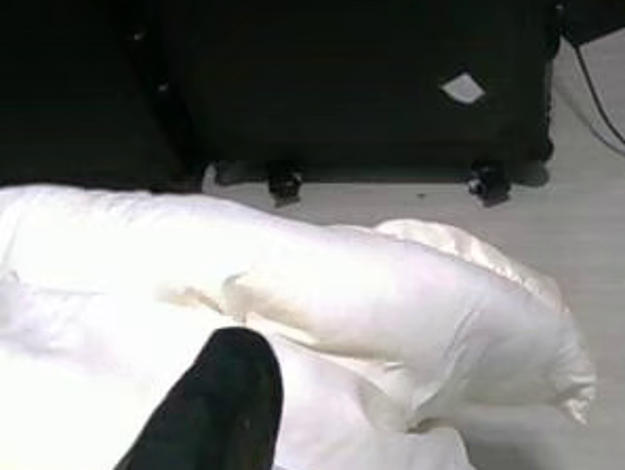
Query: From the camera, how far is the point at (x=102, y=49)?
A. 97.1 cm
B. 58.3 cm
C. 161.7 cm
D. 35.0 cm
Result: A
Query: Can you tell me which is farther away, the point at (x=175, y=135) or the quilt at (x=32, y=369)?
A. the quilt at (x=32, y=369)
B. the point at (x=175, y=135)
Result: B
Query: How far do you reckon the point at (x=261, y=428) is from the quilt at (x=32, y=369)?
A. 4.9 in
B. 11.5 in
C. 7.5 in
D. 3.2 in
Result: B
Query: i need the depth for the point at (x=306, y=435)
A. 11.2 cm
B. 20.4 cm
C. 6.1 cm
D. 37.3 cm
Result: D
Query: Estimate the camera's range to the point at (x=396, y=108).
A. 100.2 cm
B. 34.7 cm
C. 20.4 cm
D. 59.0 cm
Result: A
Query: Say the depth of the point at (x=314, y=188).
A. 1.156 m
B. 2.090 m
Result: A
